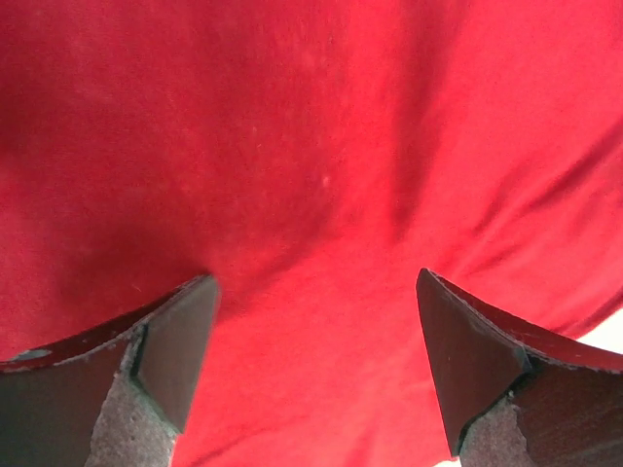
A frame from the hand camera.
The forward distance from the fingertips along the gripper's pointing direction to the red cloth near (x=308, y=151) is 0.034 metres.
